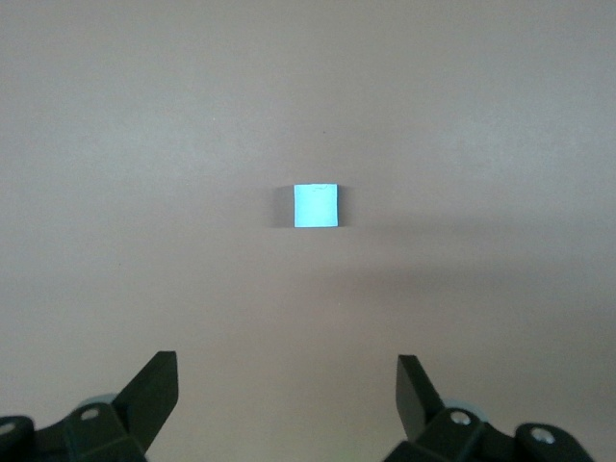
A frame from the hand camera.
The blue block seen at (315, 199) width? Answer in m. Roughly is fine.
0.06 m
